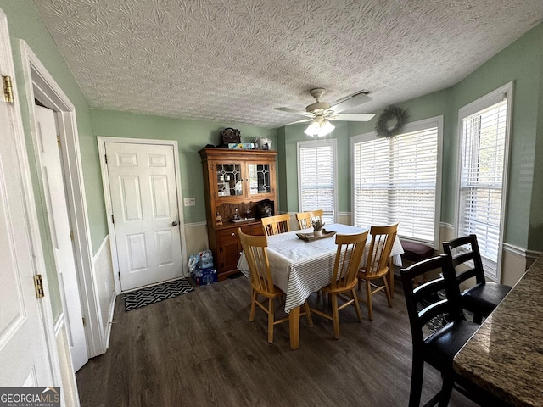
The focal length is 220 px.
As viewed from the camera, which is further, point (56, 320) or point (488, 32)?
point (488, 32)

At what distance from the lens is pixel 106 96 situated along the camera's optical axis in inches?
96.7

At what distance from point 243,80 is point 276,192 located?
2139mm

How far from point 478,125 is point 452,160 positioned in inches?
18.7

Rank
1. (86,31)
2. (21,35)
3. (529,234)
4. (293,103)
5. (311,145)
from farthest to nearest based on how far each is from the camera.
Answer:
(311,145) > (293,103) > (529,234) > (86,31) > (21,35)

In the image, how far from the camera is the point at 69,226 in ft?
5.79

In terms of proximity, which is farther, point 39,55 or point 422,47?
point 422,47

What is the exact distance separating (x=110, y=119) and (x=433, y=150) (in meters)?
4.25

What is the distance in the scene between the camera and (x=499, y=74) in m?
1.96

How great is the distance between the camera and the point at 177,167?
3.34 metres

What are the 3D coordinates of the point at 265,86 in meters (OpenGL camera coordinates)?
(-0.07, 1.25, -2.34)

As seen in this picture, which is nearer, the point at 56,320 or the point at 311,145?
the point at 56,320

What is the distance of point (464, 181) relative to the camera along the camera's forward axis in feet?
8.23

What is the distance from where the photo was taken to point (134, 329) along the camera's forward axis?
7.47 feet

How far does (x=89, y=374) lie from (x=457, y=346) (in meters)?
2.52

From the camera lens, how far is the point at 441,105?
9.03 feet

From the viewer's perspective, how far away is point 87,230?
1.85 meters

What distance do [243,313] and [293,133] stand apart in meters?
2.99

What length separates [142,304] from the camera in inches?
108

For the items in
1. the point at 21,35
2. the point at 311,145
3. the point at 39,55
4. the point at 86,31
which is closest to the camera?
the point at 21,35

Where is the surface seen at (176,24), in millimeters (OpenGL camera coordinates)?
(-603, 1133, -1394)

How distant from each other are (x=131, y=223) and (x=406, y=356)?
3.46 meters

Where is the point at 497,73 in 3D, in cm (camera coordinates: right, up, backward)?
(202, 116, -197)
